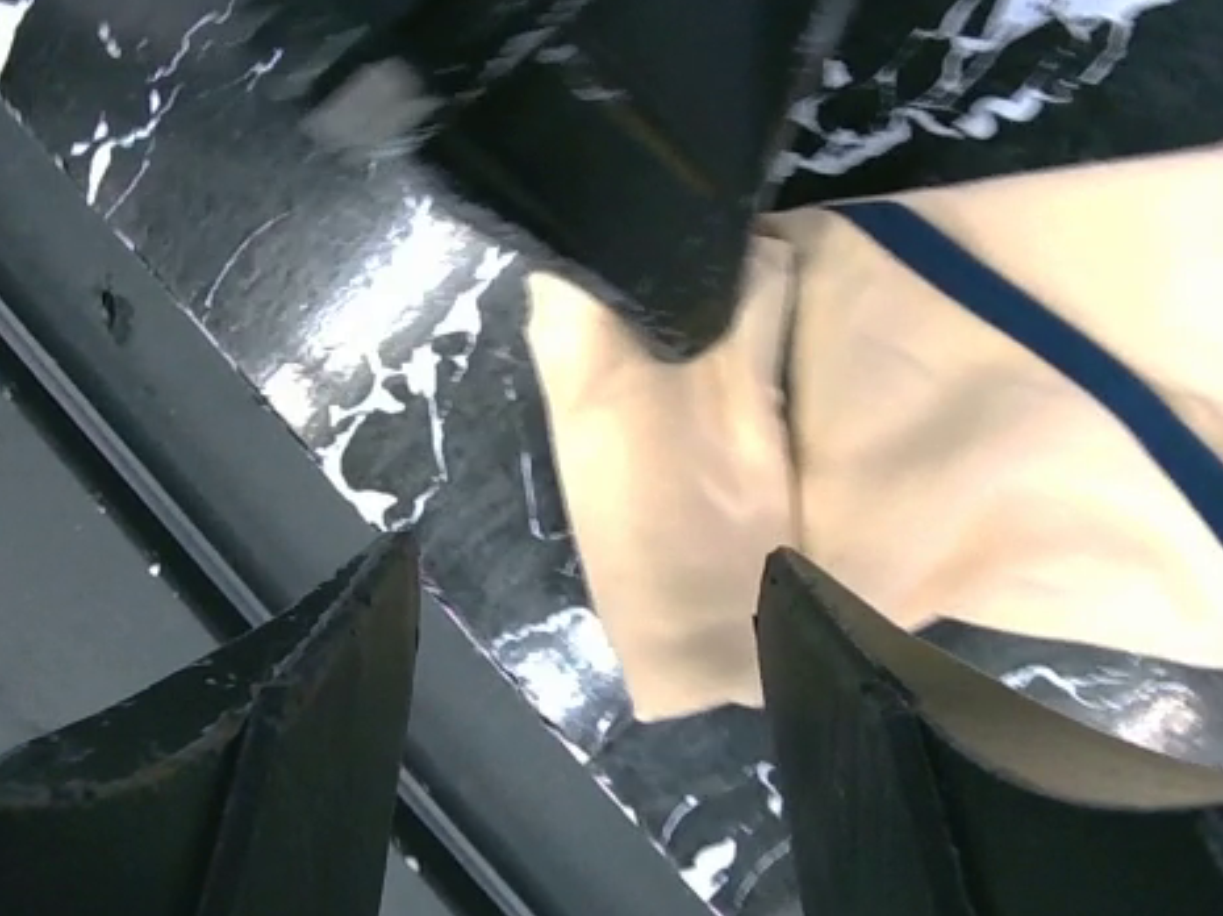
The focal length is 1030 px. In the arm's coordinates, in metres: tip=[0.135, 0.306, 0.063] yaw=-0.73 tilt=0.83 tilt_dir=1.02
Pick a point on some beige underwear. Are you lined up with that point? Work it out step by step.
Beige underwear: at (940, 472)
Spot straight below the gripper: (624, 532)
Error right in the picture: about 0.054 m
Error up in the picture: about 0.011 m
Picture right, in the arm's axes = (cos(yaw), sin(yaw)) = (cos(-0.73), sin(-0.73)) = (0.745, -0.667)
Picture up, in the arm's axes = (-sin(yaw), cos(yaw)) = (0.667, 0.745)
Move = error right * picture right + error up * picture up = 0.054 * (0.745, -0.667) + 0.011 * (0.667, 0.745) = (0.048, -0.028) m
New position = tip + move = (0.135, 0.306) + (0.048, -0.028) = (0.183, 0.278) m
Distance to move = sqrt(0.048^2 + (-0.028)^2) = 0.056 m
Lined up (within 0.02 m)? 0.056 >= 0.02, so no
